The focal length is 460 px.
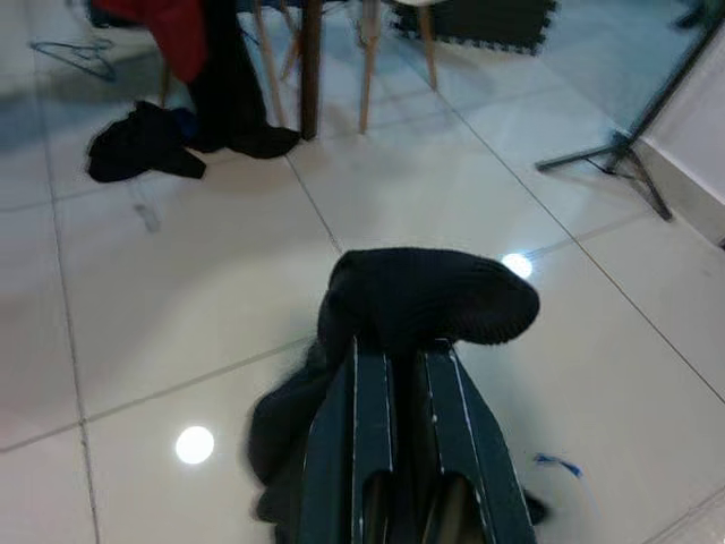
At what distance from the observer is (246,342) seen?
0.902 metres

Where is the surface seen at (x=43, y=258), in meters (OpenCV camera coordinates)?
(-0.682, -0.027, 0.973)

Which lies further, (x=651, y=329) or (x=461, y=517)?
(x=651, y=329)

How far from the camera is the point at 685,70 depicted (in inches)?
43.25

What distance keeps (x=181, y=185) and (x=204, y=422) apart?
1.956 feet

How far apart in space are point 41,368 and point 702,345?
1.318m

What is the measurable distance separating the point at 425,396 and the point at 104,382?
919mm

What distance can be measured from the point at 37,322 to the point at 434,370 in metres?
1.042

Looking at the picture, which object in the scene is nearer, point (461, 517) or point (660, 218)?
point (461, 517)

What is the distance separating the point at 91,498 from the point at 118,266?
451 millimetres

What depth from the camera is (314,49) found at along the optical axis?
3.522 ft

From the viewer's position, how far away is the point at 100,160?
112.9cm

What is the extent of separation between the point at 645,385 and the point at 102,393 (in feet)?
3.383

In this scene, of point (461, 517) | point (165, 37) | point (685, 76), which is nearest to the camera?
point (461, 517)

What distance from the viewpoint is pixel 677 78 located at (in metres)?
1.118

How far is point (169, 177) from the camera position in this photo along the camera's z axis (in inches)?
45.03

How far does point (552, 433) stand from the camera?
2.794 ft

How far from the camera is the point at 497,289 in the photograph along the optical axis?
9.8cm

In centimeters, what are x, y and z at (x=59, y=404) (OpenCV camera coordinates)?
(-54.1, 23.2, 81.2)

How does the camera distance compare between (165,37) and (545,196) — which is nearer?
(165,37)

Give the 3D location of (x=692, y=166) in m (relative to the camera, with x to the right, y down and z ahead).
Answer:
(0.834, -0.272, 1.189)

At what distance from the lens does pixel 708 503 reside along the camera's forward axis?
31.96 inches

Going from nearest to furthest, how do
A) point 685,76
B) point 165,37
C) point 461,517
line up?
1. point 461,517
2. point 165,37
3. point 685,76
